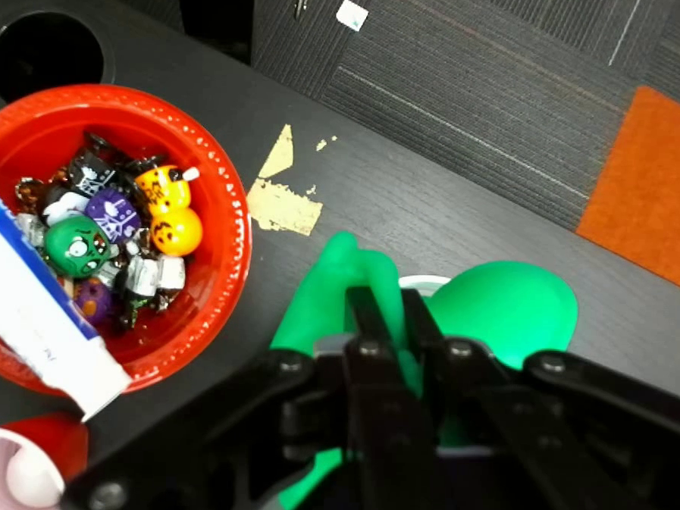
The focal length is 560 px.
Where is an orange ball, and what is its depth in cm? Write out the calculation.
Location: (175, 227)
Endpoints: (153, 240), (201, 226)
Size in the image = √((201 - 153)² + (240 - 226)²) = 50 px
Real size ≈ 2.9 cm
Depth = focal length · real size / size in the image = 560 · 2.9 / 50 = 32.5 cm
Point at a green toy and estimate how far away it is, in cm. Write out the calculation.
Location: (74, 241)
Endpoints: (54, 225), (98, 268)
Size in the image = √((98 - 54)² + (268 - 225)²) = 62 px
Real size ≈ 3.2 cm
Depth = focal length · real size / size in the image = 560 · 3.2 / 62 = 28.9 cm
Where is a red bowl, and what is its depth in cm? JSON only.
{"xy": [27, 140], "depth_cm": 32.2}
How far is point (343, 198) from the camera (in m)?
0.377
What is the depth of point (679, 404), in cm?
10.7
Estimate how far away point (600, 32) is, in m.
1.253
